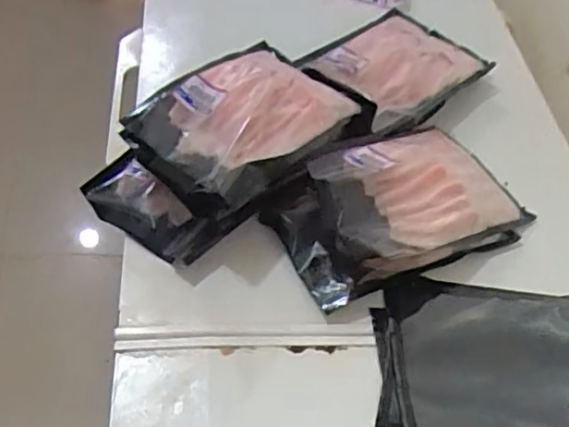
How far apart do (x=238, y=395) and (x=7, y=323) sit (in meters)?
1.81

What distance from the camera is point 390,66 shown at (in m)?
0.86

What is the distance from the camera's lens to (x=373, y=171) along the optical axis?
73.9 cm

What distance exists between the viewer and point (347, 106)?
782mm

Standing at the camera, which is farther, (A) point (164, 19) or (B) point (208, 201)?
(A) point (164, 19)

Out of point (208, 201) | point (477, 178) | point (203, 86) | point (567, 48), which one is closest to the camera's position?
point (208, 201)

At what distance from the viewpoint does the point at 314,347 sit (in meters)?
0.65

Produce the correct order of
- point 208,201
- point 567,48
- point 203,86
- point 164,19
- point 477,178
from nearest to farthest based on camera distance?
point 208,201 → point 203,86 → point 477,178 → point 567,48 → point 164,19

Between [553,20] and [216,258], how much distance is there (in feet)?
2.31

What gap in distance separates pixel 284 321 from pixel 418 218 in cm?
20.7

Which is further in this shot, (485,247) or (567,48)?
(567,48)

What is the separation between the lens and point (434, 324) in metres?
0.69

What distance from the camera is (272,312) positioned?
0.66m

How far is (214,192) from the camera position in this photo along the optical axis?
0.63 metres

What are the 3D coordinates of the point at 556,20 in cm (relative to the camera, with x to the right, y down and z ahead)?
(44.6, -31.6, 99.8)

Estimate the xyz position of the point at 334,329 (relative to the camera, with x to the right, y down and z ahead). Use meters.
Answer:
(0.055, 0.128, 0.664)

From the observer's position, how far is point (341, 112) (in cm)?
76.9

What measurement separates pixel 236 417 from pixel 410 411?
0.576 feet

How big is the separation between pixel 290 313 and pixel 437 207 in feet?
0.73

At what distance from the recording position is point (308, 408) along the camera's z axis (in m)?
0.60

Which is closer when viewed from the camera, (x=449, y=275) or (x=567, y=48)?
(x=449, y=275)

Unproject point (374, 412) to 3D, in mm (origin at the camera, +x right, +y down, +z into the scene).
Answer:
(91, 201, 608)

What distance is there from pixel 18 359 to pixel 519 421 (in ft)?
6.38
